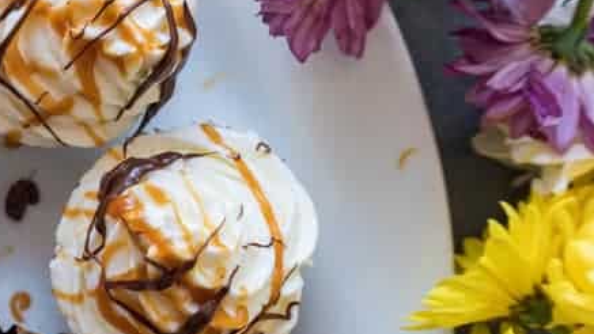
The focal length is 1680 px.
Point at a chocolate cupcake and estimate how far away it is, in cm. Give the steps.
Pixel: (186, 254)
Opposite edges: (72, 330), (295, 178)
Apparent size = √((295 − 72)² + (330 − 178)²) = 270 px
Physical size ≈ 7.4 cm
Depth = focal length × physical size / apparent size = 1680 × 7.4 / 270 = 46.0 cm
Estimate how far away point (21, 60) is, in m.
0.456
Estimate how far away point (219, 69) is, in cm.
50.1
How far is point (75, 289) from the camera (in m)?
0.471
